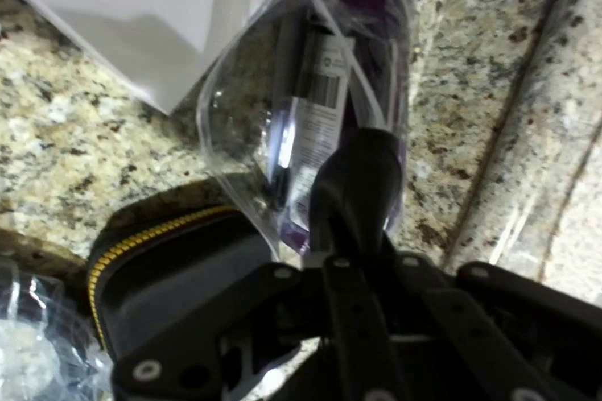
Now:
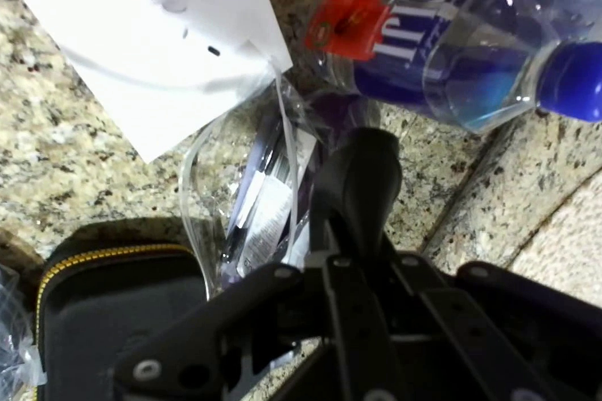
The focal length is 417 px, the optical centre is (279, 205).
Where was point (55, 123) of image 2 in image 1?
[48, 99]
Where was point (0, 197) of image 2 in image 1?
[14, 201]
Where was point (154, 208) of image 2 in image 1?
[186, 173]
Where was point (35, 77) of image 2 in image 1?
[6, 46]
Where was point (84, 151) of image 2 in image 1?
[91, 125]
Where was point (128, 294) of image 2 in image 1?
[187, 273]
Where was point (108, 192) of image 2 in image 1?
[132, 167]
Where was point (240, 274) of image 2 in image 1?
[297, 223]
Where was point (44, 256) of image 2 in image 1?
[83, 255]
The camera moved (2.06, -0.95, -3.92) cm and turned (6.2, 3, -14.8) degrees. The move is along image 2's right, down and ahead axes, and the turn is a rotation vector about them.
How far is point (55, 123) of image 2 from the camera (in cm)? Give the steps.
Match in image 1: (48, 99)
Lens distortion: small
Corrected for the turn = (48, 99) rotated by (-6.2, -3, 14.8) degrees = (56, 85)
Parallax in y = 85 - 123 = -38 px
Pixels from centre = 85 - 205 = -120 px
Depth = (focal length * move down - pixels from centre * move ahead) / parallax = (417 * (-0.95) - (-120) * (-3.92)) / (-38) = (-396.15 - 470.4) / (-38) = -866.55 / (-38) = 22.8 cm
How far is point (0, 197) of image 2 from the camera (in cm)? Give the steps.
Match in image 1: (14, 201)
Lens distortion: small
Corrected for the turn = (14, 201) rotated by (-6.2, -3, 14.8) degrees = (-12, 174)
Parallax in y = 174 - 197 = -23 px
Pixels from centre = 174 - 205 = -31 px
Depth = (focal length * move down - pixels from centre * move ahead) / parallax = (417 * (-0.95) - (-31) * (-3.92)) / (-23) = (-396.15 - 121.52) / (-23) = -517.67 / (-23) = 22.5 cm
